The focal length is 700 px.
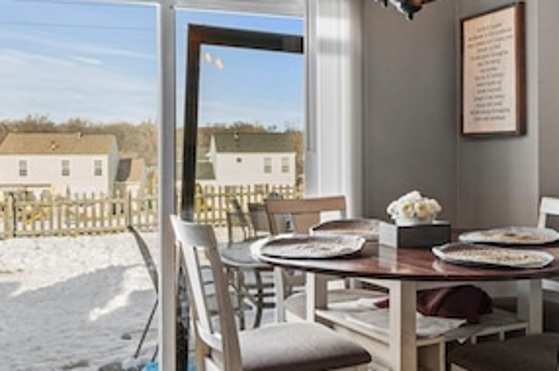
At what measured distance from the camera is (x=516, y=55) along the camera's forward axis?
323cm

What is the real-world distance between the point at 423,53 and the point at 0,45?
2.01 metres

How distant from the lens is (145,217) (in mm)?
3268

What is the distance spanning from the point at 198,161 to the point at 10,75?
0.89 metres

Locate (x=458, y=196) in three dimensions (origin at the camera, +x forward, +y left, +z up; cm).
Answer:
(370, -95, -6)

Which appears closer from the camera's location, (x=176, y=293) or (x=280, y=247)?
(x=280, y=247)

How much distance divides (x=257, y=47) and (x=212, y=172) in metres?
0.65

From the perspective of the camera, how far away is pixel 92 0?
3.15 metres

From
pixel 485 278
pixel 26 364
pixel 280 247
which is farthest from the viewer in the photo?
pixel 26 364

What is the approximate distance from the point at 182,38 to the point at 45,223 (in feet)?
3.38

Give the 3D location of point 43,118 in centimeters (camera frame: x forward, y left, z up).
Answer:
(310, 101, 29)

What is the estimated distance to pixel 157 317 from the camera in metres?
3.29

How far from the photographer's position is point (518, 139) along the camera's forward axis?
3286mm

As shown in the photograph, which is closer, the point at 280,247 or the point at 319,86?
the point at 280,247

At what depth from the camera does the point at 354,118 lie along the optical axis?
3.40 metres

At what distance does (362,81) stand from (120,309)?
5.14ft

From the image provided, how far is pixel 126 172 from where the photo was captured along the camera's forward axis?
3.23 m

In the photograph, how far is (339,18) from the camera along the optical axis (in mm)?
3413

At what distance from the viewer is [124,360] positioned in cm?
328

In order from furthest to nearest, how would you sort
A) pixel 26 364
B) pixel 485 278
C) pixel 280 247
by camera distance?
pixel 26 364 > pixel 280 247 > pixel 485 278

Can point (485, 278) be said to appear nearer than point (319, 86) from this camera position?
Yes

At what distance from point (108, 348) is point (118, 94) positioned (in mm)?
1145

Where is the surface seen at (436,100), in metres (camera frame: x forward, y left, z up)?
(3.65, -0.83, 0.45)
